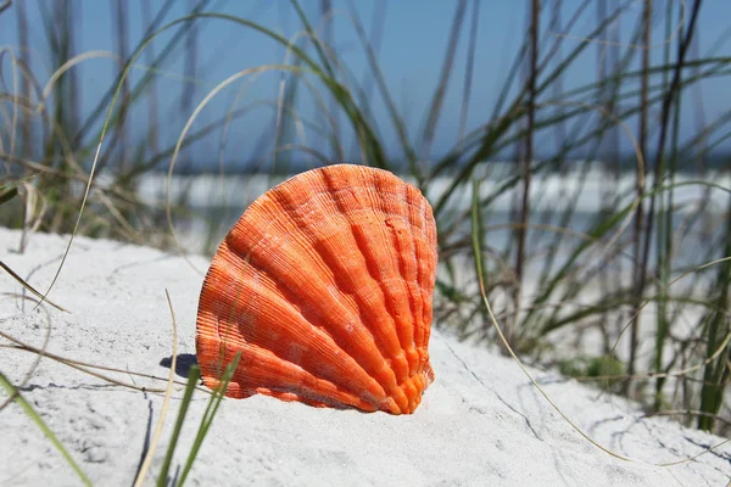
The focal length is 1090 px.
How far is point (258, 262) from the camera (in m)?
0.394
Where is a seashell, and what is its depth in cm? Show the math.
Pixel: (325, 294)
Edges: (240, 396), (413, 186)
Span in the image = sqrt((413 - 240)^2 + (396 - 186)^2) = 272 px
True span: about 10.0 cm
Depth = focal length * true span / span in the image = 1090 * 10.0 / 272 = 40.1 cm
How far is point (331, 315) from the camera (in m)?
0.400
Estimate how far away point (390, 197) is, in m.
0.422
